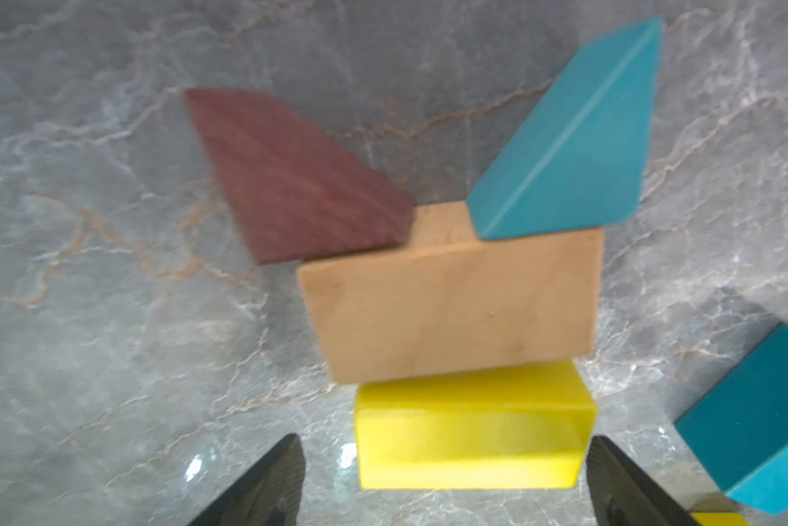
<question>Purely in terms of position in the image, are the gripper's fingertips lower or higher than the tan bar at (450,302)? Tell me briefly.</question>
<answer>The gripper's fingertips are lower in the image.</answer>
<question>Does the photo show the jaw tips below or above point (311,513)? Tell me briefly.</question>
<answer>The jaw tips appear above point (311,513) in the photo.</answer>
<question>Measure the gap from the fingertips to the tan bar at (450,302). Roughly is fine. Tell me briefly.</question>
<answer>Right now, the tan bar at (450,302) is 5 centimetres from the gripper tips.</answer>
